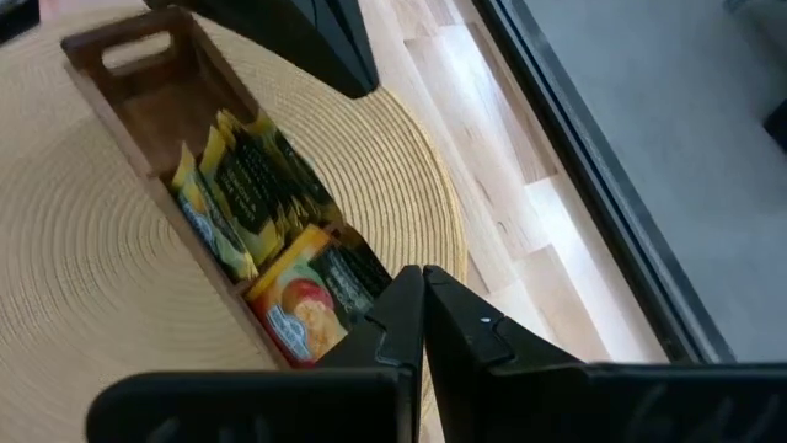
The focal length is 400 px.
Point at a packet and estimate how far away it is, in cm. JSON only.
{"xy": [189, 190], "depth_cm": 20.6}
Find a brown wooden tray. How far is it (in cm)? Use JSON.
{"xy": [156, 97], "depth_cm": 26.3}
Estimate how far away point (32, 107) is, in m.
0.252
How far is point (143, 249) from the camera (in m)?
0.244
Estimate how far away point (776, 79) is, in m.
2.105
